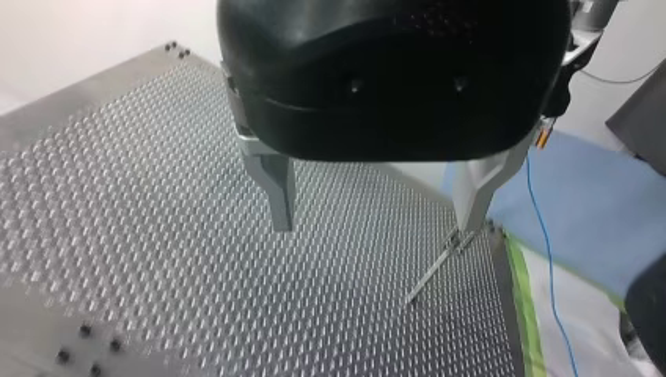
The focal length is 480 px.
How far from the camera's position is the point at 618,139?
1549mm

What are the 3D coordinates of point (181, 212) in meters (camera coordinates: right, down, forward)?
(-0.203, 0.012, 0.619)

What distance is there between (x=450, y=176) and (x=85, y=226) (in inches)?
37.57

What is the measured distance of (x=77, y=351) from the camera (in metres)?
0.422

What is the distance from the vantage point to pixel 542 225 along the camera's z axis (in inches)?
48.70

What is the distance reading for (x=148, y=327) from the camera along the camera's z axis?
47.2 cm

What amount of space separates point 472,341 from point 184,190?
1.522 ft

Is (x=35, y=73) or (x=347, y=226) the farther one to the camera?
(x=35, y=73)

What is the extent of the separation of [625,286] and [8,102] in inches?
77.18

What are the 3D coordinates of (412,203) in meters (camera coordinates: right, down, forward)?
(0.148, 0.000, 0.954)

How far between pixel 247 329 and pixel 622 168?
1275mm

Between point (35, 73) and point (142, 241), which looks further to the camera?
point (35, 73)

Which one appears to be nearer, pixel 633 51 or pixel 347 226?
pixel 347 226

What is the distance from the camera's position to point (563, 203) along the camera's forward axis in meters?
1.286

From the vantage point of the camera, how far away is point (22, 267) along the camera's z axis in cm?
45.7

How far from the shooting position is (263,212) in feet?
2.296

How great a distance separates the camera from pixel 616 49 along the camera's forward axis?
1.436m
